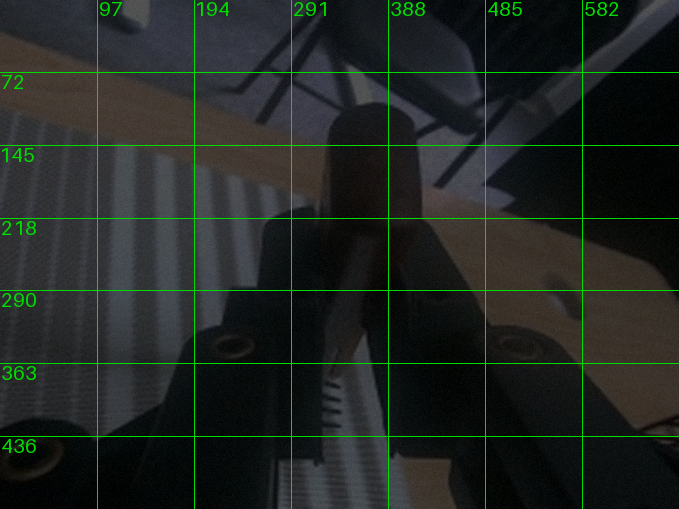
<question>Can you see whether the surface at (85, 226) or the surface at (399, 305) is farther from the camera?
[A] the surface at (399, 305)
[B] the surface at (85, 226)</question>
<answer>[B] the surface at (85, 226)</answer>
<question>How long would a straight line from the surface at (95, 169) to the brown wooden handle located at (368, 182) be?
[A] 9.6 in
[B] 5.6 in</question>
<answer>[A] 9.6 in</answer>
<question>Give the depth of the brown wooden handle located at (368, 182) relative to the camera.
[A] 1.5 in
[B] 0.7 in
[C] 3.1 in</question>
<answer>[C] 3.1 in</answer>
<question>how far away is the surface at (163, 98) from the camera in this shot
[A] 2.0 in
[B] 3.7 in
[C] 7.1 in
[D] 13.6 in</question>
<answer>[D] 13.6 in</answer>
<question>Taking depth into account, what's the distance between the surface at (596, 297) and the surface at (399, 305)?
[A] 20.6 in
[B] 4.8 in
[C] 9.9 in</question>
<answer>[A] 20.6 in</answer>
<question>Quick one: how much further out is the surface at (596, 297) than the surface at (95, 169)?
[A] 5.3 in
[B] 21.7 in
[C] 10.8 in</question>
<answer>[C] 10.8 in</answer>
